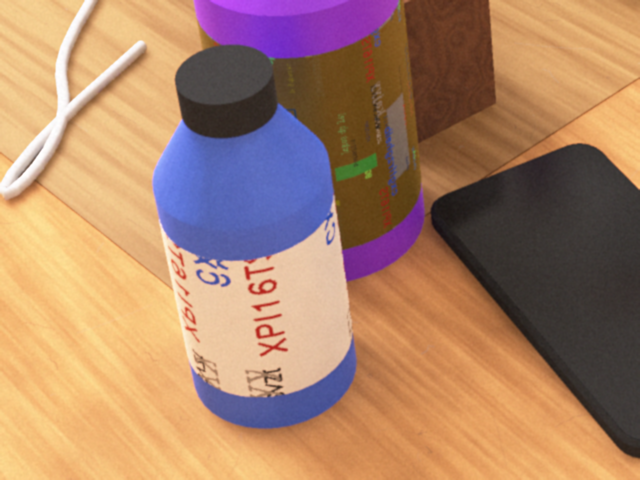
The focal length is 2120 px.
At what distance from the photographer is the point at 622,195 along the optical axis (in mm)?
761

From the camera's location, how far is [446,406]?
704mm

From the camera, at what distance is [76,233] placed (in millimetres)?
792

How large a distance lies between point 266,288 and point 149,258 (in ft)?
0.398

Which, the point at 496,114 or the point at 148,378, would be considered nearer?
the point at 148,378

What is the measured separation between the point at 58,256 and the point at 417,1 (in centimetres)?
16.2

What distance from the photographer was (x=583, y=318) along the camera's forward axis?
716 mm

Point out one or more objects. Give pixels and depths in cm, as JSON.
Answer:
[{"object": "bottle", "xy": [253, 246], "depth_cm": 65.1}]

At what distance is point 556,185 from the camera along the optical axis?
76.9 cm

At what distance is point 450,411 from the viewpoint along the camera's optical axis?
70.2 centimetres

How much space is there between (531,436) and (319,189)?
0.110 meters

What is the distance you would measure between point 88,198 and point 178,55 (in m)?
0.092

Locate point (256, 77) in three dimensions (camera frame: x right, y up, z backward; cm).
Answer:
(-1.9, 4.9, -63.9)

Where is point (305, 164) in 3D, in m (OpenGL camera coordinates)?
(-0.004, 0.023, -0.654)

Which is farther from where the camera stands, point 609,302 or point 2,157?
point 2,157

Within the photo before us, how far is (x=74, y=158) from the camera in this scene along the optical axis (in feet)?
2.704

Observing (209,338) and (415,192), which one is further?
(415,192)

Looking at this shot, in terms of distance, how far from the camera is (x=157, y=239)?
2.567ft
